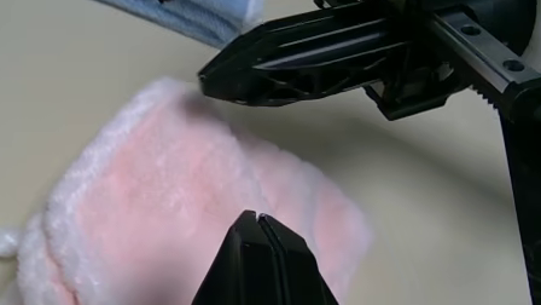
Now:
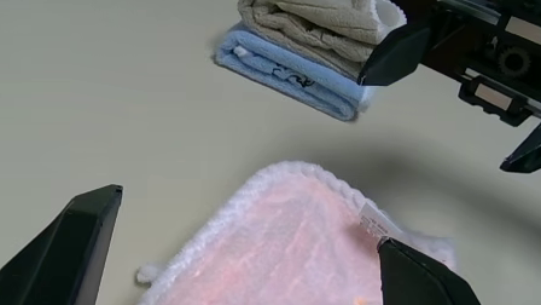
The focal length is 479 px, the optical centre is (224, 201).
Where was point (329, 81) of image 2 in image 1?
out of view
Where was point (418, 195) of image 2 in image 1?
[332, 153]
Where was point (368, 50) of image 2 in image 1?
out of view
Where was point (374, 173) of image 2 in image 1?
[272, 127]
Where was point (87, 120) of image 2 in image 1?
out of view
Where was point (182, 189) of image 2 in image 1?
out of view
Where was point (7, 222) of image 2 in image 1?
out of view
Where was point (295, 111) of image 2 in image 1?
[152, 42]
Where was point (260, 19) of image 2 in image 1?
out of view
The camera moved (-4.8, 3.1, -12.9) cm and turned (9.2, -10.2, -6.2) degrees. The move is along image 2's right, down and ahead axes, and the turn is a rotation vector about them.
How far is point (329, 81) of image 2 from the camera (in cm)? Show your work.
In image 1: out of view, so can't triangulate
Estimated depth ≈ 43.2 cm
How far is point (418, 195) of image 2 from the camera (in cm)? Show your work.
In image 1: (332, 153)
Lens distortion: small
With the camera's turn undone = (332, 153) rotated by (-9.2, 10.2, 6.2) degrees = (427, 247)
Shift in y = 247 - 195 = 52 px
Pixels from centre = 247 - 201 = 46 px
Depth = (focal length × move down - pixels from centre × move ahead) / shift = (479 × 3.1 - 46 × (-12.9)) / 52 = (1484.9 - (-593.4)) / 52 = 2078.3 / 52 = 40.0 cm
